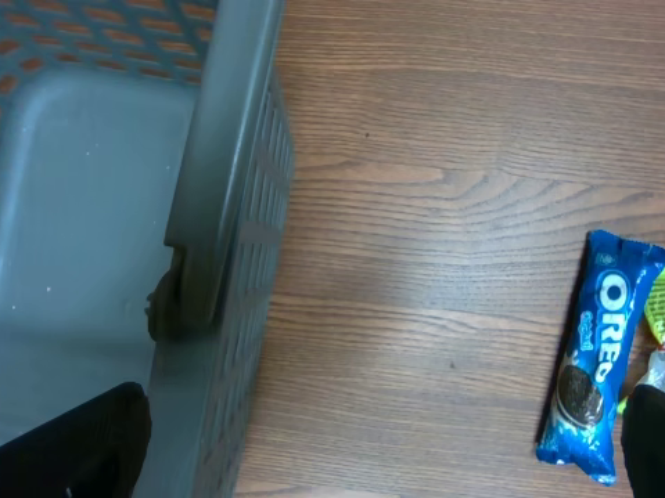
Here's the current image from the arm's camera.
Q1. Side offset from my fingertips to the Oreo pack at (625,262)? A rough figure will do.
A1. Right by 20 cm

Q2. Question for the scene: gripper goes 70 cm ahead in its facing direction — is the basket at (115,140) still beyond it?
A2. No

Q3. Which way, and how far, should the hand shift sideways to be centered on the basket? A rough figure will do.
A3. Left by 23 cm

Q4. How far away from the viewer does the Oreo pack sit? A rough figure will do.
A4. Roughly 36 cm

